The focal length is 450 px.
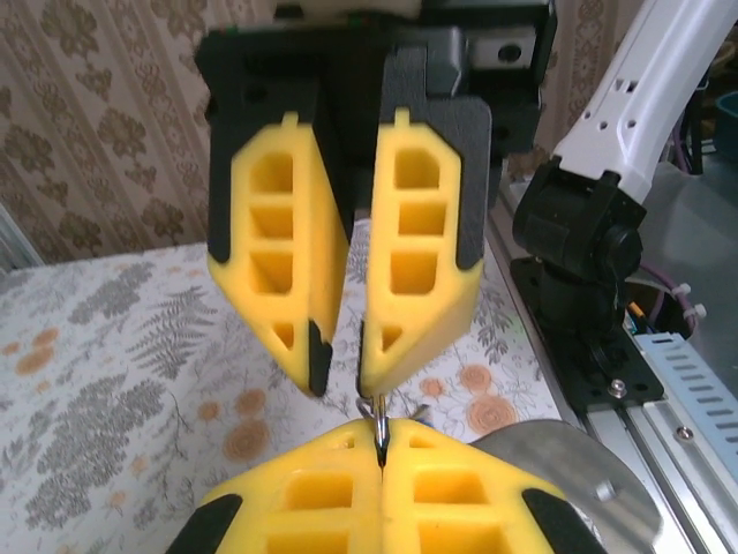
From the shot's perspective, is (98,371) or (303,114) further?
(98,371)

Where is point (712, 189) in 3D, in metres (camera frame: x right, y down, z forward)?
(0.433, -0.112, 0.567)

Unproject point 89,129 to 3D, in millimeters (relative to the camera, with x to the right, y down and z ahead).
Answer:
(-394, -205, 618)

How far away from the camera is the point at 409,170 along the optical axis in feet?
0.353

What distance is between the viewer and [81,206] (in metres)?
0.688

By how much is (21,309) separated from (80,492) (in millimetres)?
354

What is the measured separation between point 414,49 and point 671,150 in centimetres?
66.8

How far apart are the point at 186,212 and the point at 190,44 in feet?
0.804

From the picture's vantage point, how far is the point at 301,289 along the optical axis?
10.1 cm

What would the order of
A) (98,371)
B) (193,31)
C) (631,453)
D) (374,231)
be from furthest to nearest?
(193,31) > (98,371) > (631,453) > (374,231)

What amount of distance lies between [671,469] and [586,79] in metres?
0.496

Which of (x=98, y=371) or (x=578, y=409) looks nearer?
(x=578, y=409)

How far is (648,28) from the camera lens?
307 mm

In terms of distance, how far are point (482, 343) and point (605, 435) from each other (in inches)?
5.02

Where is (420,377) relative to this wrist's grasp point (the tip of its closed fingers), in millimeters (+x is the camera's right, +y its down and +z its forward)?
(40, 55, 305)

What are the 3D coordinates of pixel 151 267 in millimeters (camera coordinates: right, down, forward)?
(-311, -15, 628)

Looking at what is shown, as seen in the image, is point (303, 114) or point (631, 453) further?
point (631, 453)

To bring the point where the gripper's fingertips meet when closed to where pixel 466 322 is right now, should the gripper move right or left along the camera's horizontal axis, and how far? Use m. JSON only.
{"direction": "right", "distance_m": 0.022}

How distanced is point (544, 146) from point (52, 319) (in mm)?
702

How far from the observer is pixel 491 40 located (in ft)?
0.384

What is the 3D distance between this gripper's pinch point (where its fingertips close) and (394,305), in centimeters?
2.9

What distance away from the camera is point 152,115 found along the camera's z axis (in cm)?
60.6

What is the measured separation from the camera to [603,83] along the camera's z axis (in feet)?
1.070

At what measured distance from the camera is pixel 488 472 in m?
0.069

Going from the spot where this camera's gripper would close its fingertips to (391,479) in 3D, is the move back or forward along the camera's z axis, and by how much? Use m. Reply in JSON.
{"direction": "back", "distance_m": 0.026}

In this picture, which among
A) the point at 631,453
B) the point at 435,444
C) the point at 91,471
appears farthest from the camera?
the point at 91,471

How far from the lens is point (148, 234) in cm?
72.1
